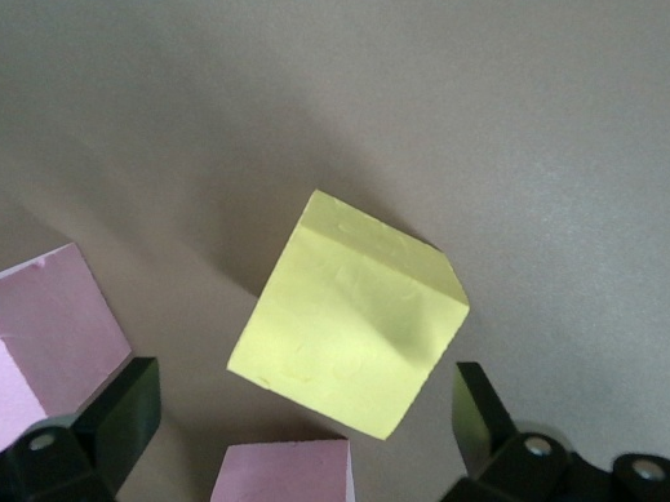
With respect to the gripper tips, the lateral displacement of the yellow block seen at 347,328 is 0.5 in right.
